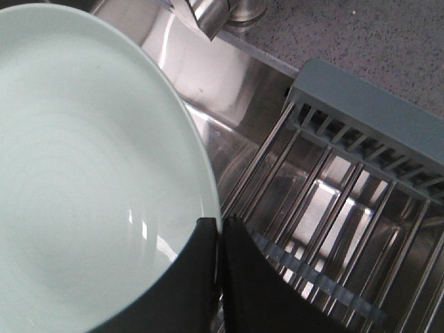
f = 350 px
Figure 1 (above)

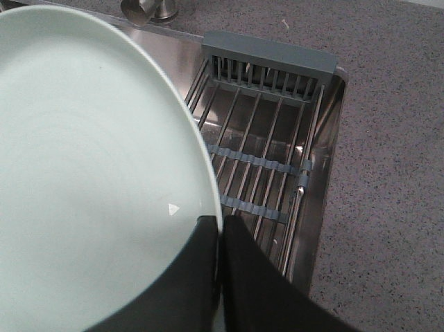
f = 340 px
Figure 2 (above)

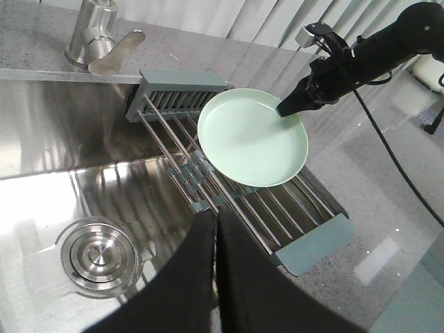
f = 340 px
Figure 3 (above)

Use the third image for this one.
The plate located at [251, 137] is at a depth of 0.550 m.
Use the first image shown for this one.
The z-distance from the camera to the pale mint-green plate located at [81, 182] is 0.163 m.
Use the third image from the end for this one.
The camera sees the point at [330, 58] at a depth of 0.310 m.
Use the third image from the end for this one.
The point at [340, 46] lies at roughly 0.313 m from the camera.
